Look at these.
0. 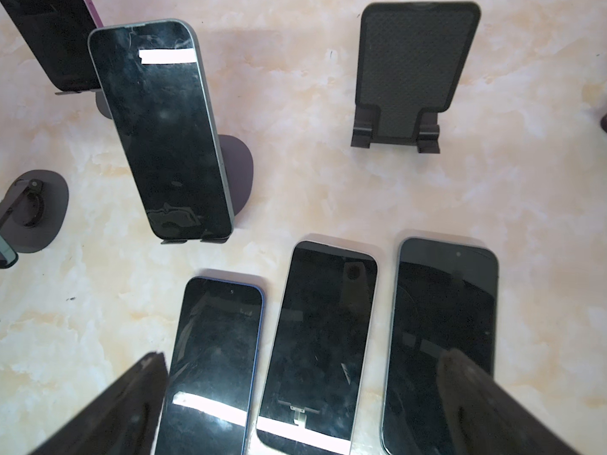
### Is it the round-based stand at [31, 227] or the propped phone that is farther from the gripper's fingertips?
round-based stand

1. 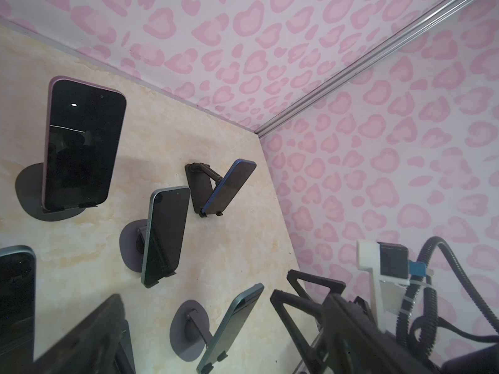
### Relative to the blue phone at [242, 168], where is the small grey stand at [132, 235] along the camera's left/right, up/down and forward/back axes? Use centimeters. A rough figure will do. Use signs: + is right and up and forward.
[-19, -11, -7]

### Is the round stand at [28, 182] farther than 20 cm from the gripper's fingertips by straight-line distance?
Yes.

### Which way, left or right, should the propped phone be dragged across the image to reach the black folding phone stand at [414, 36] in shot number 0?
right

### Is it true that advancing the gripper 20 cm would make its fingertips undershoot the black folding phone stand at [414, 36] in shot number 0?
No.

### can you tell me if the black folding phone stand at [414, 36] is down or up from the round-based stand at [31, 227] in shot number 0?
up

